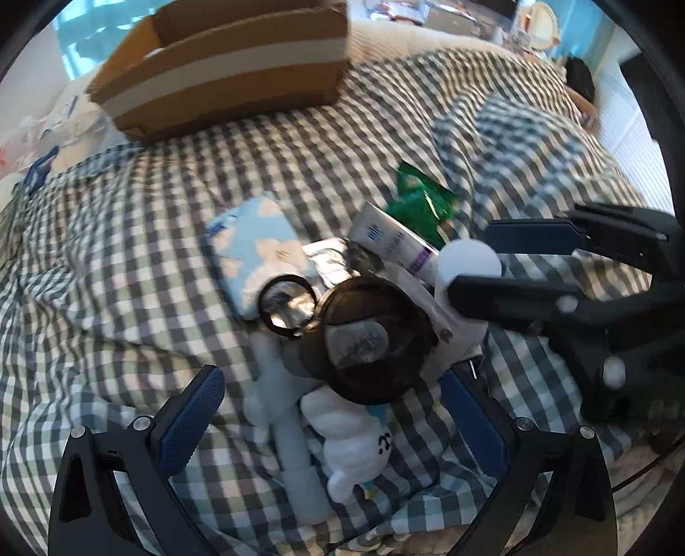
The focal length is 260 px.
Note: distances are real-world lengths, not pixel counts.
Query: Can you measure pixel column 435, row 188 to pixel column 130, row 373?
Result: 0.244 metres
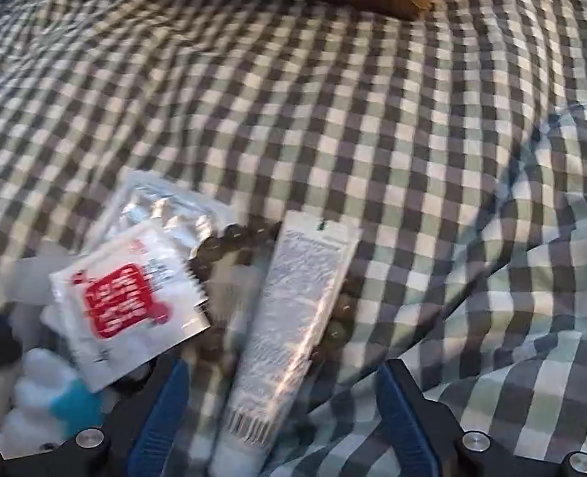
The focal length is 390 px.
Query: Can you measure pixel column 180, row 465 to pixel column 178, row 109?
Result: 0.191 metres
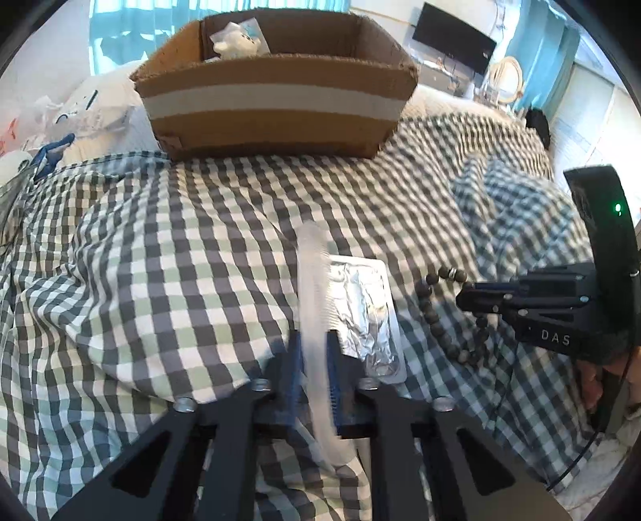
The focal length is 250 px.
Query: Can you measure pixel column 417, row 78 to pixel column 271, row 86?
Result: 0.134 metres
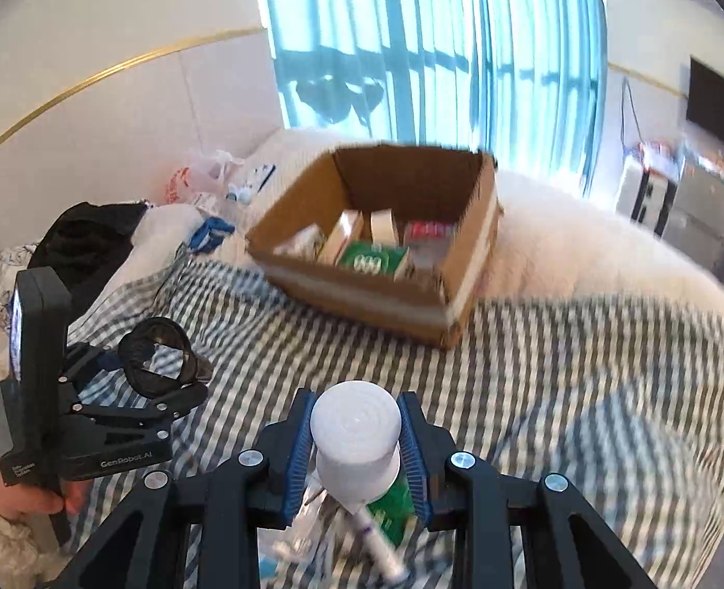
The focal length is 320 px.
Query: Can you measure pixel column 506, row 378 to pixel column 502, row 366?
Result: 0.016 metres
